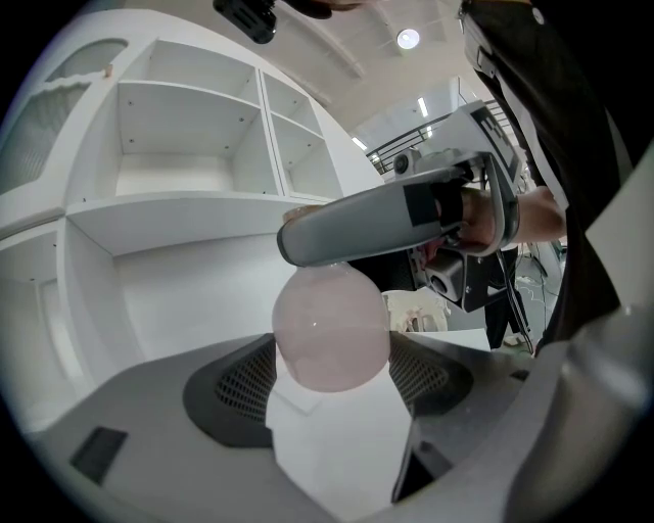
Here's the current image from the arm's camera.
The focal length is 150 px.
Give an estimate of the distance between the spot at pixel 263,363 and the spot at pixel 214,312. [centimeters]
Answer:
45.1
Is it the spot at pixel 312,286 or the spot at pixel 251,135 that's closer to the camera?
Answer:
spot at pixel 312,286
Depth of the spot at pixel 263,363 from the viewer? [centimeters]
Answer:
6.8
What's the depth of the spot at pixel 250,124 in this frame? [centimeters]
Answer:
35.8
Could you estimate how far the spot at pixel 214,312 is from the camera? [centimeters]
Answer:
38.6
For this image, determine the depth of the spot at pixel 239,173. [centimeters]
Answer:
44.1
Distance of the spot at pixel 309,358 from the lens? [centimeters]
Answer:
7.2
